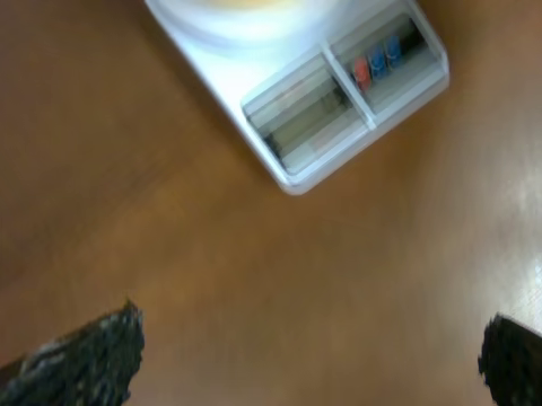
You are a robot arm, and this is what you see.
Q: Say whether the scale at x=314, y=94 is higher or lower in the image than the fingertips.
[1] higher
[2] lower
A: 1
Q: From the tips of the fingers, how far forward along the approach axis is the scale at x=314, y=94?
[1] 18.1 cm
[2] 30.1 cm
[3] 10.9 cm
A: 1
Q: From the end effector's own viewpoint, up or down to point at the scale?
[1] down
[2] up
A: 2
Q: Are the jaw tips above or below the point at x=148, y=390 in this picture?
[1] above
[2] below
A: 1
